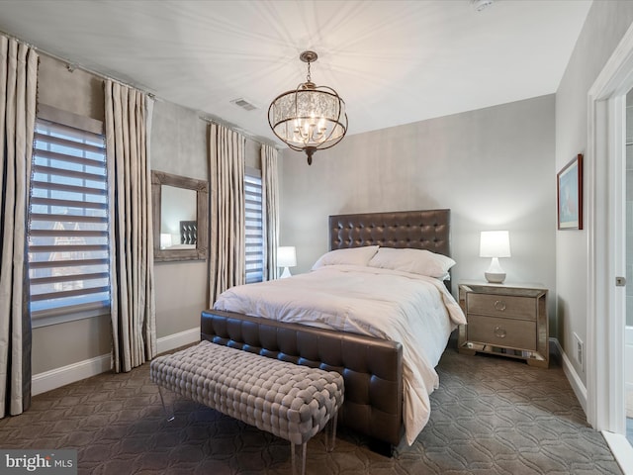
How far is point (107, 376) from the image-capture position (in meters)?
2.72

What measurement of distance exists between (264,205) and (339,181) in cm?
119

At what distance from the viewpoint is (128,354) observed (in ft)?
9.25

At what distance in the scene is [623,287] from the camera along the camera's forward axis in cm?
183

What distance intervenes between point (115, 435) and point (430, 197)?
380cm

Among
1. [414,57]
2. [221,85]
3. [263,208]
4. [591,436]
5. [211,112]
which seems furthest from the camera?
[263,208]

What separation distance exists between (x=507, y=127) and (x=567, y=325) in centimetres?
216

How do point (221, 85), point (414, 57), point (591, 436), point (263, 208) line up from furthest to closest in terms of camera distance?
point (263, 208)
point (221, 85)
point (414, 57)
point (591, 436)

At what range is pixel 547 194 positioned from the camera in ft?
10.6

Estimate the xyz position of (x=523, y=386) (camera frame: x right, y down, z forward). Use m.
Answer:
(1.71, 1.23, 2.47)

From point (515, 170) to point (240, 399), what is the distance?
11.7 feet

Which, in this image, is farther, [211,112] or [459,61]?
[211,112]

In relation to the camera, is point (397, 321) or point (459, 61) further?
point (459, 61)

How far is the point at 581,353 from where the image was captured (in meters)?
2.25

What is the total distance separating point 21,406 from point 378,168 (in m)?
4.23

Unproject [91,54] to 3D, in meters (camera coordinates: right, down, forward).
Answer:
(-1.86, -1.51, 2.48)

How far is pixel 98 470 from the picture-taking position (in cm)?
160

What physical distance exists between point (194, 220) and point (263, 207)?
117 centimetres

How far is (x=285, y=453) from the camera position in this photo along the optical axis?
171 centimetres

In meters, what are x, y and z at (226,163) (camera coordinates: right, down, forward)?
(-1.17, -0.96, 3.88)

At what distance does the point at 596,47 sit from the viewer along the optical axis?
190cm

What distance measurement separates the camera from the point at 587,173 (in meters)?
2.03

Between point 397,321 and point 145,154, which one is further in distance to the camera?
point 145,154
